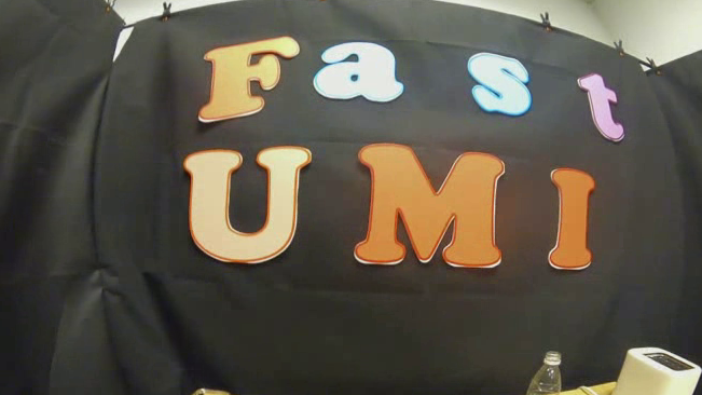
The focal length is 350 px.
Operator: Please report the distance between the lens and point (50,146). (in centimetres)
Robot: About 58.9 cm.
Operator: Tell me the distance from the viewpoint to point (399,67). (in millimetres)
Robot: About 829 mm.
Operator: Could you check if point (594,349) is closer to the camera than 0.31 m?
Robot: No.
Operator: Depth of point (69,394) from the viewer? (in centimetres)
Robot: About 46.0 cm.
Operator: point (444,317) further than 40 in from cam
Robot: No.
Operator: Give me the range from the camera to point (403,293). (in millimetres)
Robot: About 716 mm.
